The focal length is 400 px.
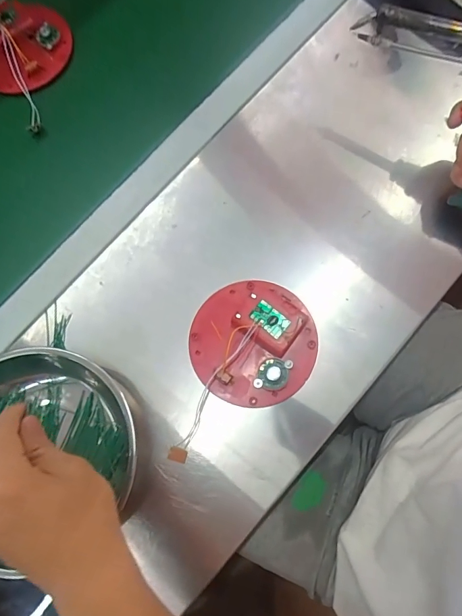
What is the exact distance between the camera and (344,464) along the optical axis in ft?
1.617

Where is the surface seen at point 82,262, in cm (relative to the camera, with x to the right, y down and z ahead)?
(-15.6, -4.5, 43.5)

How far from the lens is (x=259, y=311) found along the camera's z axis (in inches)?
14.88

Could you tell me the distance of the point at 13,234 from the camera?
707 mm

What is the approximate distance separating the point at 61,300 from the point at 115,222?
0.100 meters

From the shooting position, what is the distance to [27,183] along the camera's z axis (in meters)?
0.682

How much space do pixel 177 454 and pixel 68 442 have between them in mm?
105

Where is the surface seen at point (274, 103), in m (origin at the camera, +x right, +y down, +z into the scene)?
(0.050, -0.223, 0.462)

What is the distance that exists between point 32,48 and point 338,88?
1.144 ft

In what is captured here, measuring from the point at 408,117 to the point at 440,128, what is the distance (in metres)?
0.036

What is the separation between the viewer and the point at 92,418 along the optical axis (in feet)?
1.263

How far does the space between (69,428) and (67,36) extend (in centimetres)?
45.7

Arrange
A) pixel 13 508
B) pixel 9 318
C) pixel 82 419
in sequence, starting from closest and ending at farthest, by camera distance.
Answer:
1. pixel 13 508
2. pixel 82 419
3. pixel 9 318

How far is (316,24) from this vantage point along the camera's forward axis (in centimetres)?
52.6

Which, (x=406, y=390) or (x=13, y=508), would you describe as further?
(x=406, y=390)

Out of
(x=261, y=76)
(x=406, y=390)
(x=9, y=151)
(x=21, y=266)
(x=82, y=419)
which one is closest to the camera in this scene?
(x=82, y=419)

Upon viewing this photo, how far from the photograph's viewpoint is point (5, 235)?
70.0 centimetres

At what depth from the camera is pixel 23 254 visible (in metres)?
0.724

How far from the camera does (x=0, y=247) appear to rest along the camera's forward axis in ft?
2.304

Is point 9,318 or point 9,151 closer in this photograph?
point 9,318

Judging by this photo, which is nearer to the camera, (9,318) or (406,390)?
(9,318)

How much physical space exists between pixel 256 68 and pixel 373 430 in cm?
50.1

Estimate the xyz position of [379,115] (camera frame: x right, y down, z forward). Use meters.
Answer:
(0.168, -0.212, 0.459)
